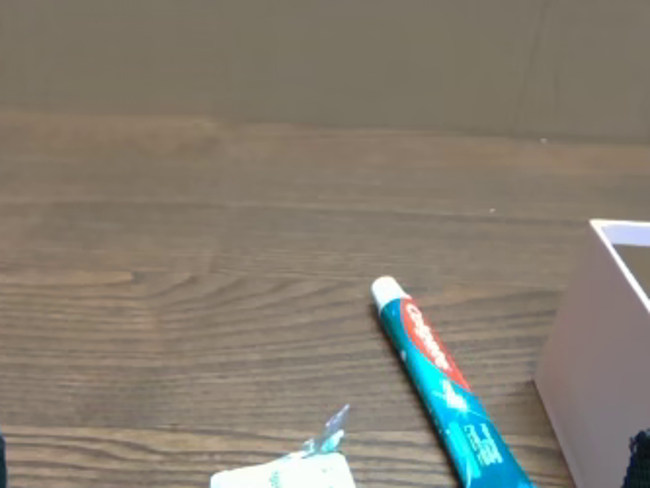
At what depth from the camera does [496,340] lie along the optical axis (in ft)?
1.221

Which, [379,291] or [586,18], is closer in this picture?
[379,291]

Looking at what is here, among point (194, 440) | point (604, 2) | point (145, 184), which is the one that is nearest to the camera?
point (194, 440)

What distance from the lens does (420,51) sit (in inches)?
22.54

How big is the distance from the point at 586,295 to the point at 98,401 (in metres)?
0.236

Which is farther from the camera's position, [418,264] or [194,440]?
[418,264]

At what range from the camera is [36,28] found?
545 mm

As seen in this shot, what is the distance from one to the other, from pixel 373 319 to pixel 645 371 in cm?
16.7

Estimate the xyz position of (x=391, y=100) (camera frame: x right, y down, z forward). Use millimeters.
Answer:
(63, -136, 599)

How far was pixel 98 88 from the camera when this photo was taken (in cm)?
57.8

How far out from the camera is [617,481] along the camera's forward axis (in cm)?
25.7

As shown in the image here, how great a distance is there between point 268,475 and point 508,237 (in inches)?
11.23

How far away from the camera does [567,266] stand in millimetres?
443

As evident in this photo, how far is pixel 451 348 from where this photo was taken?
1.195 feet

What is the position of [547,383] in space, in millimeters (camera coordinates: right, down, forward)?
(115, 72, 329)

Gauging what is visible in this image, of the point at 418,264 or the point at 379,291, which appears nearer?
the point at 379,291

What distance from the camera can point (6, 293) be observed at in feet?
1.211

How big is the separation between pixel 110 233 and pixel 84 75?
0.708 feet

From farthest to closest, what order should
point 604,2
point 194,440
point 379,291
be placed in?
point 604,2
point 379,291
point 194,440

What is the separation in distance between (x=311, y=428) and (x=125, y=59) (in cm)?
40.1

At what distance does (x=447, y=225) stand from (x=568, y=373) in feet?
0.621

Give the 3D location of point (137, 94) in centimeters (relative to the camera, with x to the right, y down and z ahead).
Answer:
(-17.4, -13.9, 58.4)

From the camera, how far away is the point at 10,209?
17.42 inches
